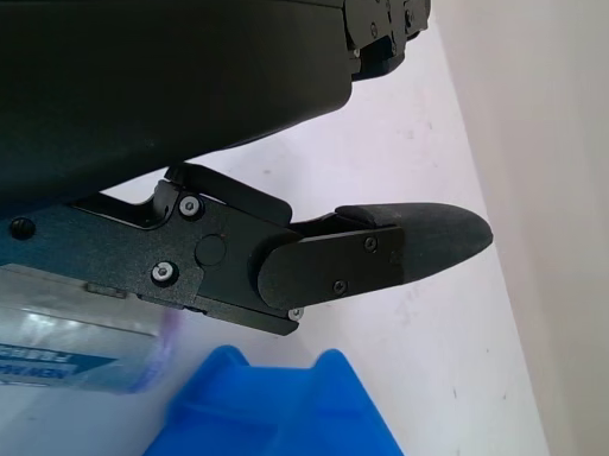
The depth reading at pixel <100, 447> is 16.8 cm.
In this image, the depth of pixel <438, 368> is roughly 37.3 cm.
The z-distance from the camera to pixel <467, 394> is 41.0 cm.
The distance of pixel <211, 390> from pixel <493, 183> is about 40.5 cm.
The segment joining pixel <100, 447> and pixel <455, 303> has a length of 31.7 cm.
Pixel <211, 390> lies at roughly 19.3 cm from the camera.
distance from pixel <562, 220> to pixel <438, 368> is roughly 22.1 cm
